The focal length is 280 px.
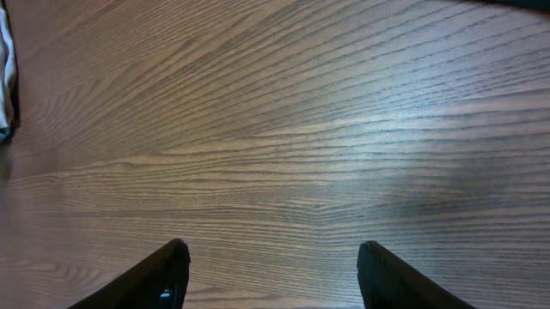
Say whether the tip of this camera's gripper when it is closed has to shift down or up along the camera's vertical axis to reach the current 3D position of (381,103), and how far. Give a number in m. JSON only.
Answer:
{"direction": "up", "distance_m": 0.075}

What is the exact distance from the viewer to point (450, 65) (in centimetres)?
19.9

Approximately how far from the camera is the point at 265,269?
284 millimetres

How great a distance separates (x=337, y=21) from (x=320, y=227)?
7.09 inches

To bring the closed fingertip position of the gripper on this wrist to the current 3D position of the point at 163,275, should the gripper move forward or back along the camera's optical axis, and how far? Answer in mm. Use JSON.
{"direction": "back", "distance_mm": 20}

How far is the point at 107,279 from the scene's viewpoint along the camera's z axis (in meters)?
0.416

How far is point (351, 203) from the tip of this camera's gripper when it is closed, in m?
0.159

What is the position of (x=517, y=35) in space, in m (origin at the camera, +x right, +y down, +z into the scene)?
(0.160, -0.077, 0.180)

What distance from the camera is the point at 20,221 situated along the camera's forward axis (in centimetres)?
54.4

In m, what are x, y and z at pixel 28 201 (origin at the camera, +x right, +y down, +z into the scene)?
(-0.460, 0.091, 0.521)

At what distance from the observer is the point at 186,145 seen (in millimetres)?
324

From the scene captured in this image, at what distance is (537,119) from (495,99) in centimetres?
2.6

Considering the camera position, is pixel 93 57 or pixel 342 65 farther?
pixel 93 57

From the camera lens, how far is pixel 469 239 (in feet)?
0.656

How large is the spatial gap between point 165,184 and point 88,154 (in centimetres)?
16.7

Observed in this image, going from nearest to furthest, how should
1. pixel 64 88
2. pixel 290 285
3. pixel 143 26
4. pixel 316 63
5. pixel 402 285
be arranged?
pixel 402 285, pixel 316 63, pixel 290 285, pixel 143 26, pixel 64 88

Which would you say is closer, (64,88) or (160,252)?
(160,252)

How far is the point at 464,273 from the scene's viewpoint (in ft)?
0.665

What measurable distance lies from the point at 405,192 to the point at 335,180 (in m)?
0.056

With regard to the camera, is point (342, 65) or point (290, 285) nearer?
point (342, 65)

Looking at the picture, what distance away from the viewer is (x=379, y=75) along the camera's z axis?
0.727 ft

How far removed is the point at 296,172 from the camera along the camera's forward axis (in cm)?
26.1

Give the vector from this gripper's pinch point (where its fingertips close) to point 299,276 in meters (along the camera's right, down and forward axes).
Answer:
(0.026, 0.083, 0.171)

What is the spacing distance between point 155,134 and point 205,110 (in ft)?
0.281

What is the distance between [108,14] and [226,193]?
30.0 centimetres

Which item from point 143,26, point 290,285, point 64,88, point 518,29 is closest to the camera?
point 518,29

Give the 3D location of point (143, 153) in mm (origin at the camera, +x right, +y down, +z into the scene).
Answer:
(-168, 0, 360)
